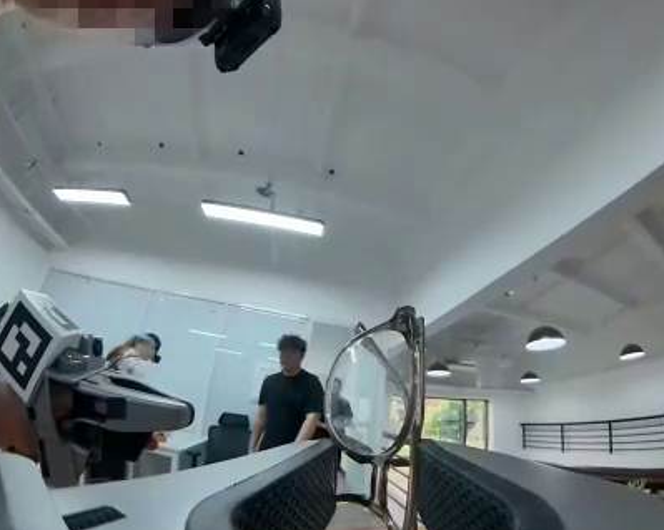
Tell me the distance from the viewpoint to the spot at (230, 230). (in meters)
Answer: 4.02 m
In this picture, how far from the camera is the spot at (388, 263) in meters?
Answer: 4.16 m
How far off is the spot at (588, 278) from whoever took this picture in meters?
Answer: 3.42 m
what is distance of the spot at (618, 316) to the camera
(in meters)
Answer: 3.88 m
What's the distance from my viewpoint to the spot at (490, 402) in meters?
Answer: 6.69 m
